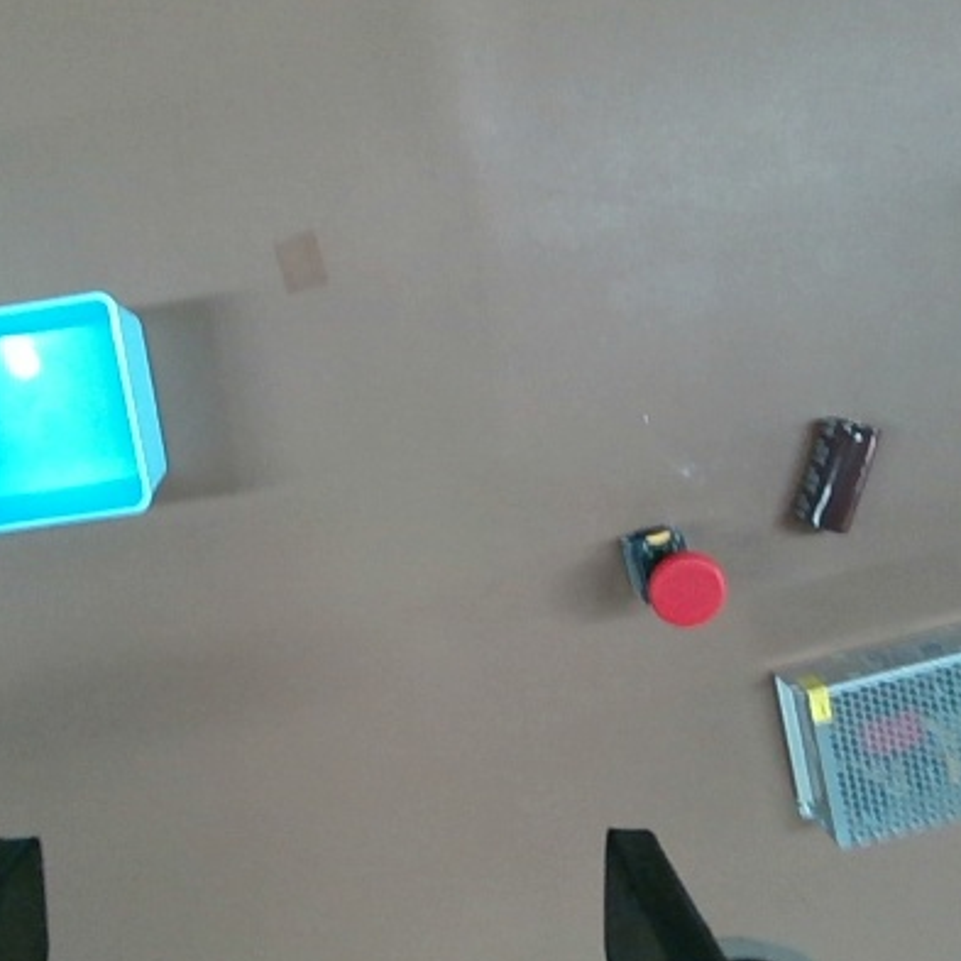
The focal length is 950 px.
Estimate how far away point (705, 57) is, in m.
0.503
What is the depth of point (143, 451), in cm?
47.1
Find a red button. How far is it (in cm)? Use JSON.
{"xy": [688, 585], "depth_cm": 47.5}
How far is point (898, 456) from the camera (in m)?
0.539
